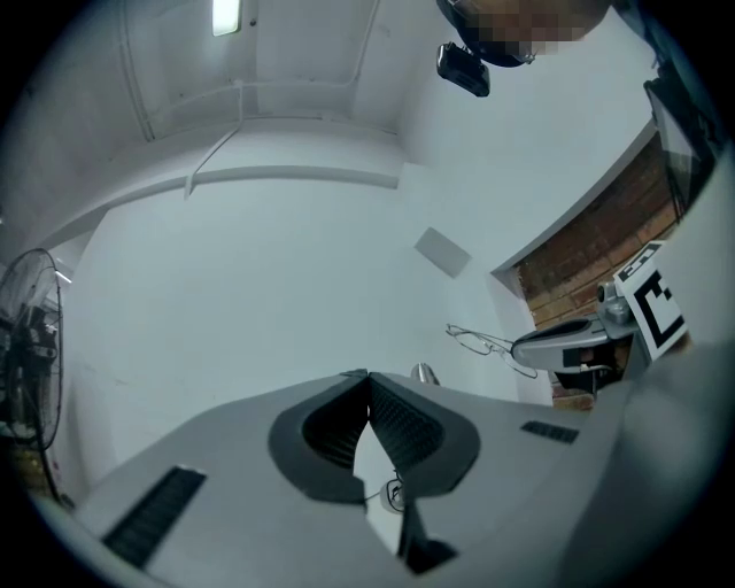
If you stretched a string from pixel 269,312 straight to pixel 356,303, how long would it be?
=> 28.4 centimetres
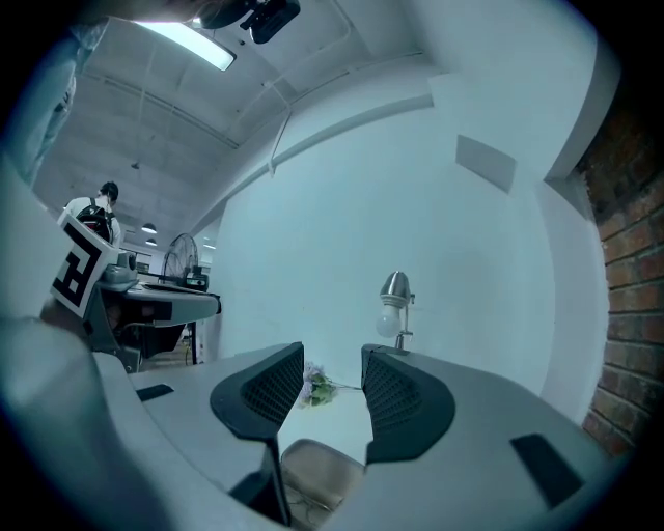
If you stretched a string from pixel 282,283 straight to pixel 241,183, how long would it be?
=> 134.3 centimetres
